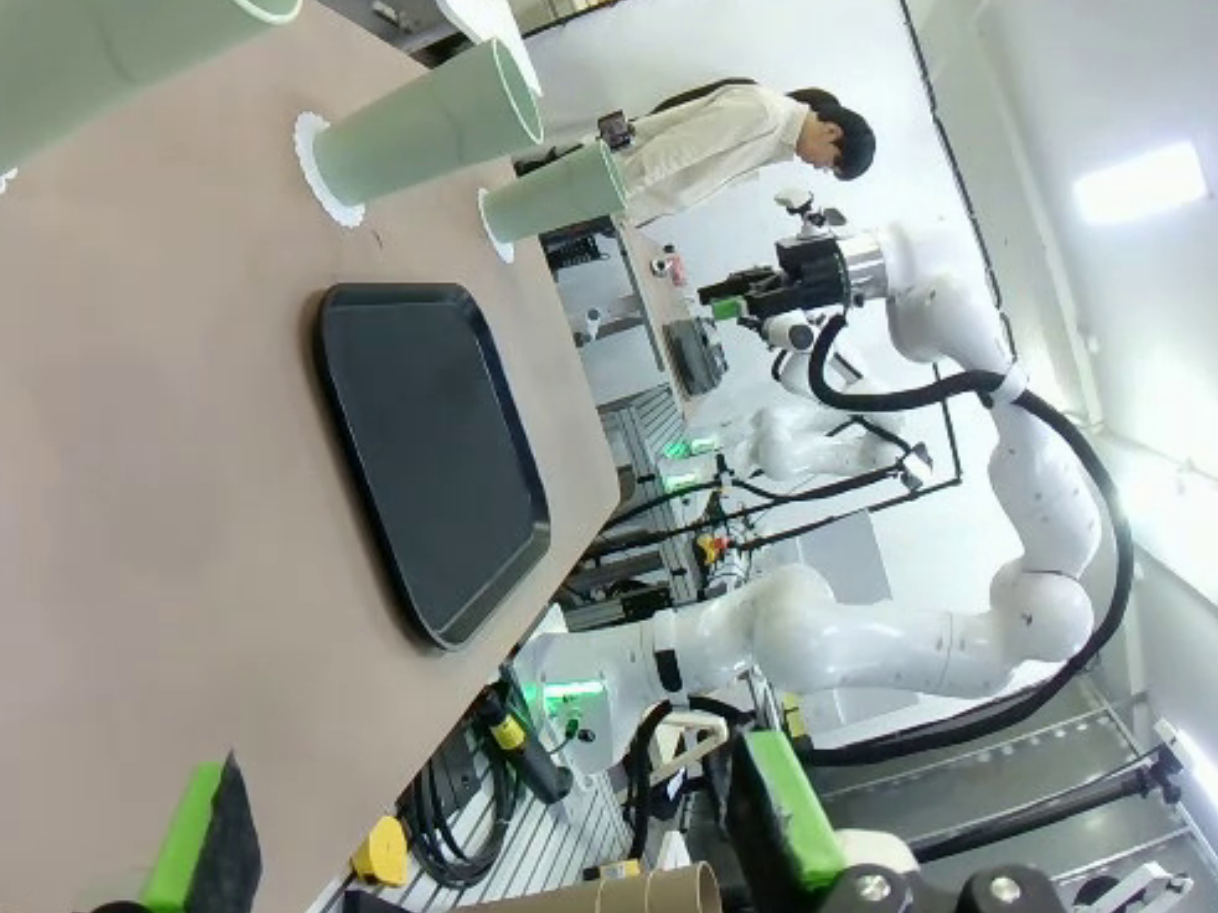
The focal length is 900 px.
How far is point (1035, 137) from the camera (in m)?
3.826
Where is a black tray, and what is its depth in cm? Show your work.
Pixel: (408, 358)
Endpoints: (381, 287), (493, 608)
Size in pixels = sqrt((493 - 381)**2 + (608 - 287)**2) = 340 px
True size ~ 27.4 cm
Depth = focal length * true size / size in pixels = 900 * 27.4 / 340 = 72.5 cm
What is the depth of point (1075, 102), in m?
3.342
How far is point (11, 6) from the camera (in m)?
0.241
